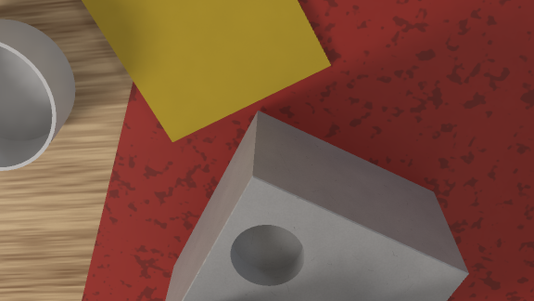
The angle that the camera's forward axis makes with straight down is 27°.
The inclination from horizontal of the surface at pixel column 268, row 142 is 90°.
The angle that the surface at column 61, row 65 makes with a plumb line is 2°.
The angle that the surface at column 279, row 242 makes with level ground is 0°.
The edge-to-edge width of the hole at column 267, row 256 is 3.2 cm.
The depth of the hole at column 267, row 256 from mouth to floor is 1.2 cm.
